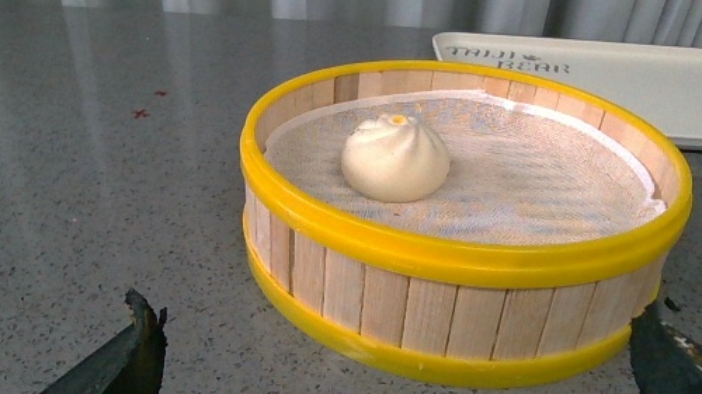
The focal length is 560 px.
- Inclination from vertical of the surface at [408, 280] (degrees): 7
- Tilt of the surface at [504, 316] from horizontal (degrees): 89
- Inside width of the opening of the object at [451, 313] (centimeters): 21.1
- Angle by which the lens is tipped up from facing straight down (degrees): 60
